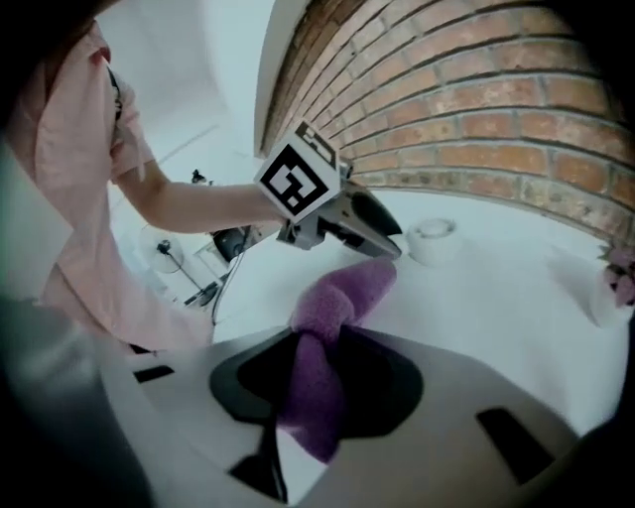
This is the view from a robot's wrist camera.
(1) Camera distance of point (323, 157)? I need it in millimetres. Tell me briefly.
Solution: The distance between the lens and point (323, 157) is 118 mm.
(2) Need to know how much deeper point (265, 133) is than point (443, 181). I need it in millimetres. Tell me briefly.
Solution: Along the optical axis, point (265, 133) is offset behind point (443, 181) by 918 mm.
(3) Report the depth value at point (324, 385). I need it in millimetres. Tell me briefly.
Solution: From the viewpoint of this photo, point (324, 385) is 62 mm away.
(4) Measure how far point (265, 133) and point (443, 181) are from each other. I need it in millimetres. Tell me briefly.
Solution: From point (265, 133) to point (443, 181) it is 1571 mm.
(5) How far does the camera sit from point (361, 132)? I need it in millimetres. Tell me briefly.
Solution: Point (361, 132) has a depth from the camera of 403 mm.
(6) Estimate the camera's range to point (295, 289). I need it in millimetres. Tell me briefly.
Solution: Point (295, 289) is at a depth of 246 mm.
